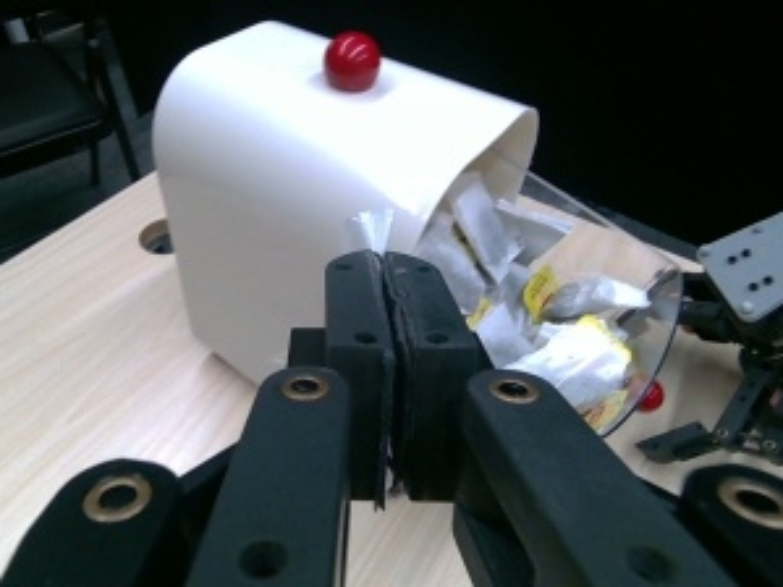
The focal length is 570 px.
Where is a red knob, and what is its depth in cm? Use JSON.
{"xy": [352, 58], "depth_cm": 24.7}
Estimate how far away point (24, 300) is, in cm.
45.2
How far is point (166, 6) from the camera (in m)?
1.50
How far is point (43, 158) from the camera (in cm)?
107.5
